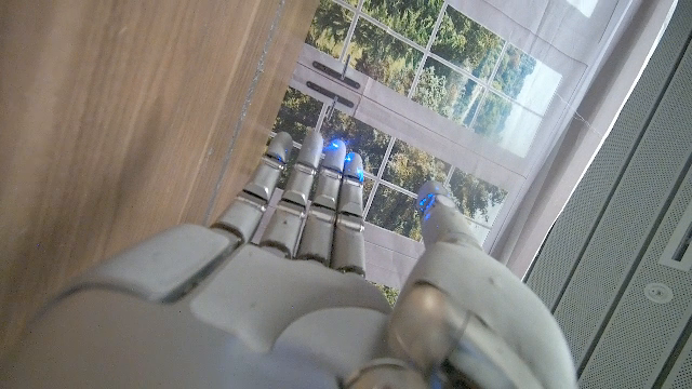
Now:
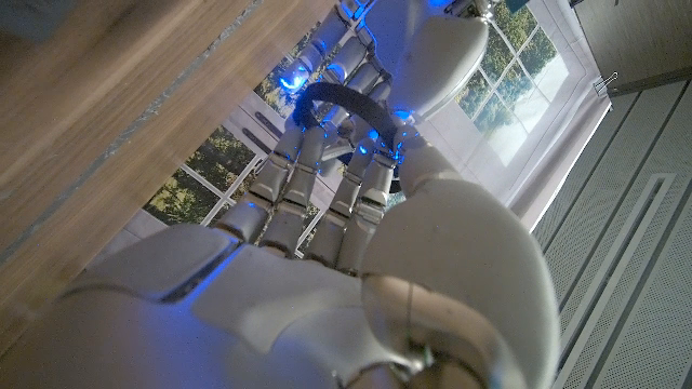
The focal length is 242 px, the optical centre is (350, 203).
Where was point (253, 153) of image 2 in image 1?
[321, 103]
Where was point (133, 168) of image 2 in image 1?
[251, 133]
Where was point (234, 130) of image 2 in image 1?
[299, 86]
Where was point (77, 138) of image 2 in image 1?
[232, 100]
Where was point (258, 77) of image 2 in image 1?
[306, 27]
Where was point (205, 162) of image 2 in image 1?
[286, 124]
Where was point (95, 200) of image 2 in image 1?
[237, 164]
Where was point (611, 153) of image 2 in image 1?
out of view
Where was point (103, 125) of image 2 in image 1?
[241, 86]
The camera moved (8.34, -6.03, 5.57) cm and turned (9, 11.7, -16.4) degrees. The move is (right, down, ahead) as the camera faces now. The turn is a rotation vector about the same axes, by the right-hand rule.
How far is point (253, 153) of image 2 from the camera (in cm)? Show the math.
In image 1: (321, 103)
Lens distortion: small, but non-square pixels can throw off triangulation
Depth ≈ 56.4 cm
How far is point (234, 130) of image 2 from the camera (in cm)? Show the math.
In image 1: (299, 86)
Lens distortion: small, but non-square pixels can throw off triangulation
Depth ≈ 54.6 cm
